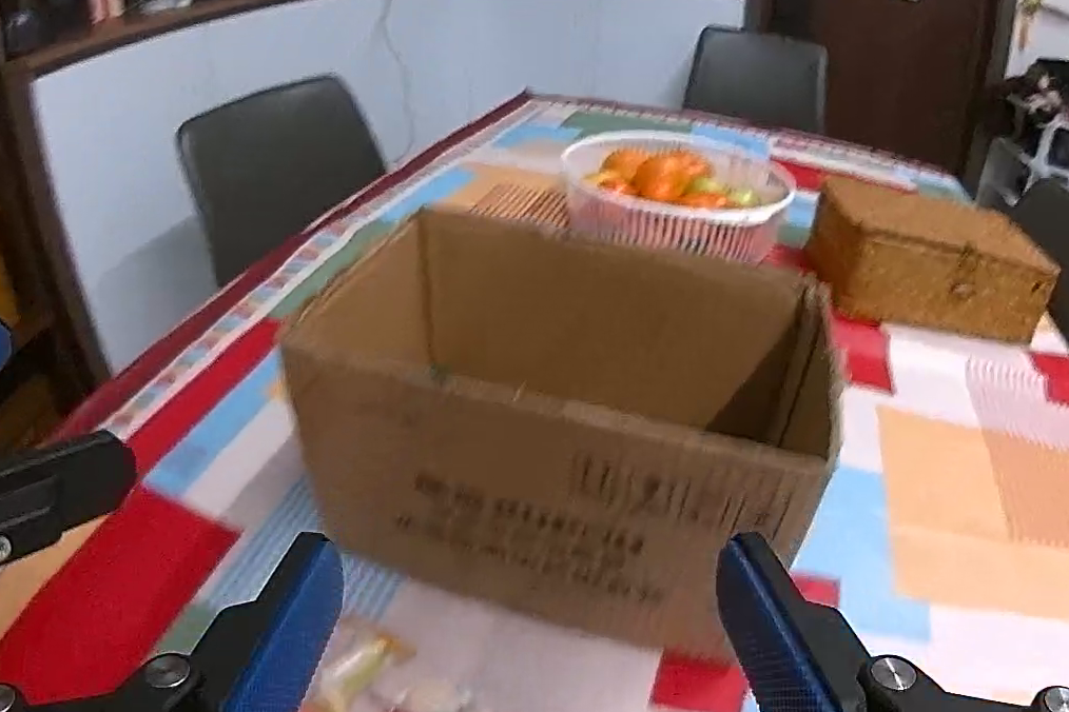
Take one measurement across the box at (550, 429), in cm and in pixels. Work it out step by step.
Real span ~ 19.9 cm
Edge pixels: (513, 609), (591, 241)
Apparent span = sqrt((591 - 513)**2 + (609 - 241)**2) = 376 px
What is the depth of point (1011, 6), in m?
1.53
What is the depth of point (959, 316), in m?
0.55
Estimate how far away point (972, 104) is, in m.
1.87
